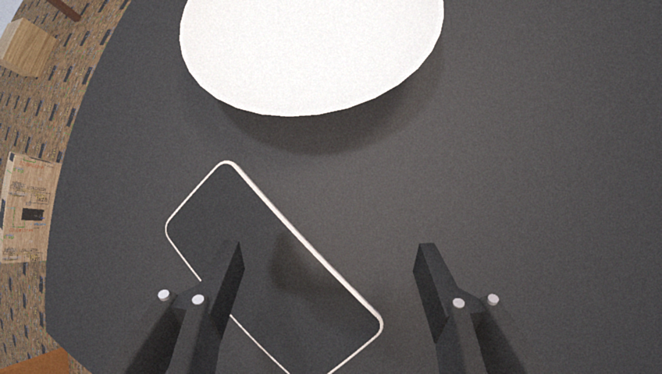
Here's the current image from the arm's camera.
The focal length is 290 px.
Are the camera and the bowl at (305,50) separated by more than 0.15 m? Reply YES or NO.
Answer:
YES
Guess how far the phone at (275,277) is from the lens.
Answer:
About 17.8 cm from the camera.
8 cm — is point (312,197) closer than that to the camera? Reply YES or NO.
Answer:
NO
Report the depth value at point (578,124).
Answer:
Around 18.1 cm.
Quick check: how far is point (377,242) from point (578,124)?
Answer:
About 19.8 cm apart.
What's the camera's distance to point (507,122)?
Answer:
Close to 18.6 cm.
